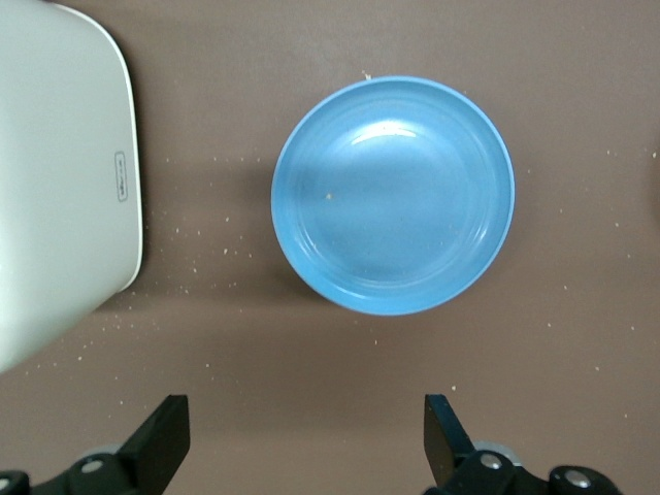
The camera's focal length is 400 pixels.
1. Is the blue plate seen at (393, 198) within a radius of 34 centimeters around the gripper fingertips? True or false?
true
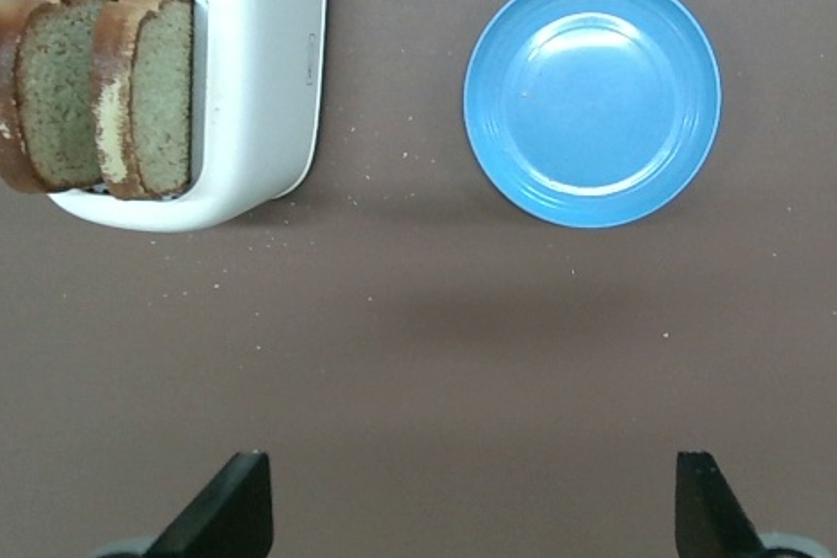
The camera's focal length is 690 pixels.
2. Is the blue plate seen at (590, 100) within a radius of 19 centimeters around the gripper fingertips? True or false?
false
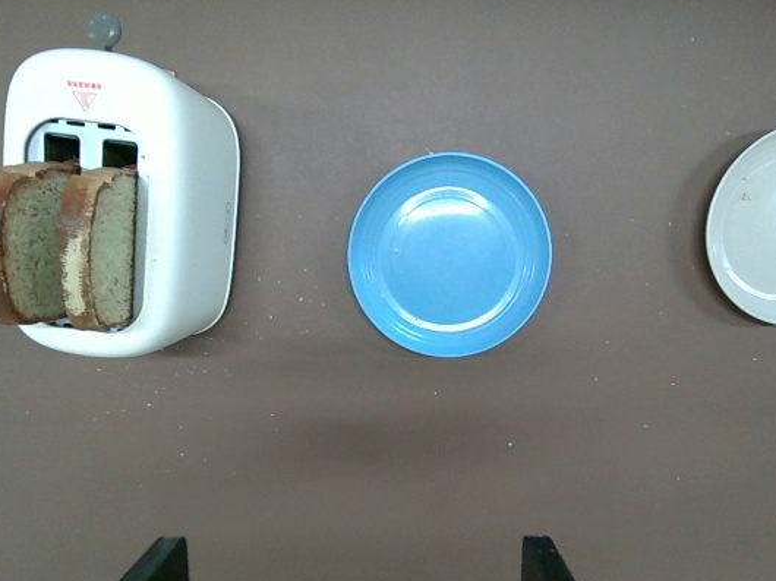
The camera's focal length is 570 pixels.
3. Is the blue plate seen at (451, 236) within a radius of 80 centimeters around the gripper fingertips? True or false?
true
